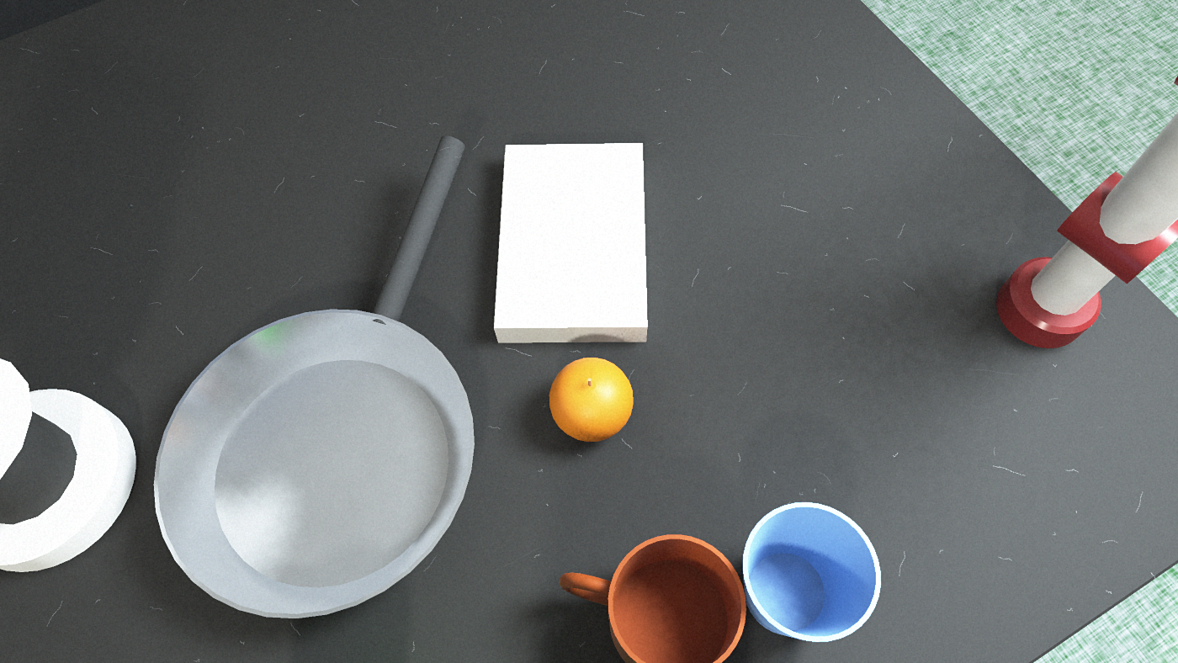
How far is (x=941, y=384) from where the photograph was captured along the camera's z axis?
684 mm

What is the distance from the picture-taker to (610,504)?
2.131ft

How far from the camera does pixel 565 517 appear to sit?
646 millimetres

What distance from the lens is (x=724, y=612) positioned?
60.8 cm

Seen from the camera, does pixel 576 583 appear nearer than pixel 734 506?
Yes

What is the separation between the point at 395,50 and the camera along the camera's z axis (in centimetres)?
86.2

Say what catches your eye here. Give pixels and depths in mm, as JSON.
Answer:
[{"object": "mug", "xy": [669, 602], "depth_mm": 613}, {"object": "pan", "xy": [321, 448], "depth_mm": 672}]

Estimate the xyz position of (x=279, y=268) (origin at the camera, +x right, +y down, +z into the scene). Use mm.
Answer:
(-278, -56, 752)

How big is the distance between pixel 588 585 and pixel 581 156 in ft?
1.26

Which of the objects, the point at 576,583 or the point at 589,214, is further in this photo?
the point at 589,214

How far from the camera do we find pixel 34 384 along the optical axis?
2.327 ft

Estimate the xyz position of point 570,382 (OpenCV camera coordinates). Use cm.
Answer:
(-1.4, 3.8, 63.2)

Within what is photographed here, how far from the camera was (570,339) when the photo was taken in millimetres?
705

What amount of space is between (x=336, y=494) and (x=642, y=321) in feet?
0.91

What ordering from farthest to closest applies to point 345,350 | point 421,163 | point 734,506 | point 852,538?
point 421,163, point 345,350, point 734,506, point 852,538

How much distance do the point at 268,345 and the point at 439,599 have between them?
0.25m

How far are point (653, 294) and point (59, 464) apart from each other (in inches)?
18.88

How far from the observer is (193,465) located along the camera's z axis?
2.137ft
